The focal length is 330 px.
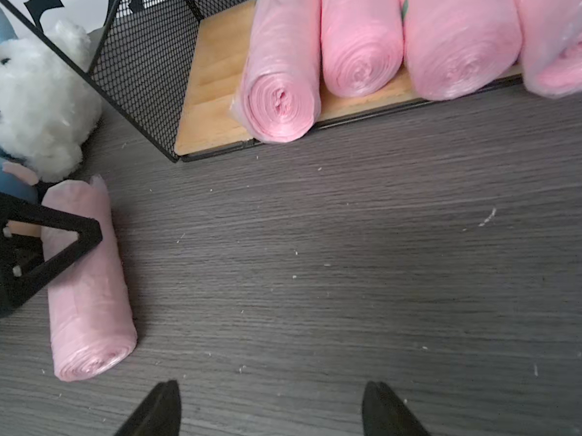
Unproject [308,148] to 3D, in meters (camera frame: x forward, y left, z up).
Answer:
(0.233, -0.012, 0.046)

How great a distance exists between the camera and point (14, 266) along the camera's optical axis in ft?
0.586

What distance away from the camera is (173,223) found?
0.255 m

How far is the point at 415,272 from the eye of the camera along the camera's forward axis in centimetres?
17.6

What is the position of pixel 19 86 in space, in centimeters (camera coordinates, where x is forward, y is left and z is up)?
(27.8, 24.2, 11.0)

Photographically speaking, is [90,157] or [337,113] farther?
[90,157]

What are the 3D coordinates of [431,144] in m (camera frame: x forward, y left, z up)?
(0.199, -0.083, 0.041)

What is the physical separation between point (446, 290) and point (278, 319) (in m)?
0.092

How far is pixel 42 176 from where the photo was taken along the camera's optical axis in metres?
0.313

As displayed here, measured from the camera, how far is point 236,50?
0.941ft

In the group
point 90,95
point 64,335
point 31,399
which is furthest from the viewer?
point 90,95

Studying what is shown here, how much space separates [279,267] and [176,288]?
80 millimetres

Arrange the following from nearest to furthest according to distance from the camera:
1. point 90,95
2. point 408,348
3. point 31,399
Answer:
point 408,348
point 31,399
point 90,95

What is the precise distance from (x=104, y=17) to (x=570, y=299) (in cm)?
60.9

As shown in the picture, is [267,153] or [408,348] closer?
[408,348]

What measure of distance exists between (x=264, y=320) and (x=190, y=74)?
22.0cm

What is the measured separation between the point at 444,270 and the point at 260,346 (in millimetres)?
108

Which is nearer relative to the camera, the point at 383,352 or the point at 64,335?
the point at 383,352

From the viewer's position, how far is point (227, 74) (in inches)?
11.00

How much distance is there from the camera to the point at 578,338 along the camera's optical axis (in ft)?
0.467

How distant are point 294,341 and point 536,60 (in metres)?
0.175

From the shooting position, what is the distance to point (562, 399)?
0.451 feet

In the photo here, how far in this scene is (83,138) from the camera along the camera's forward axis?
0.324 m
